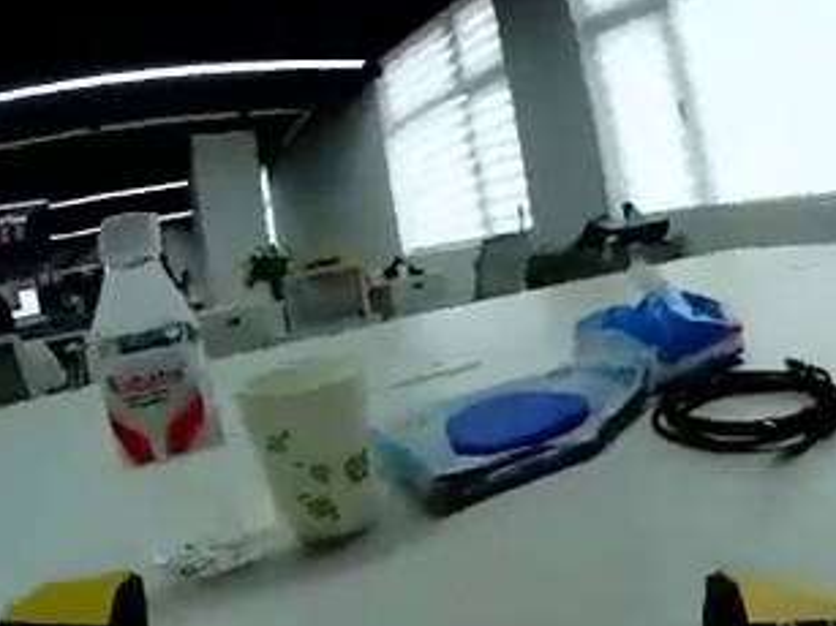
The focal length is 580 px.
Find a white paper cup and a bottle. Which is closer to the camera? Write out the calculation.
White paper cup: pixel (306, 412), depth ~ 27.5 cm
Bottle: pixel (142, 352), depth ~ 23.2 cm
Depths: 23.2 < 27.5
Closer to the camera: bottle
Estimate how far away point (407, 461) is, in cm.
33.6
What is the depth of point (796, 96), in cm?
205.9
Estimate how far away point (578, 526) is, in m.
0.262
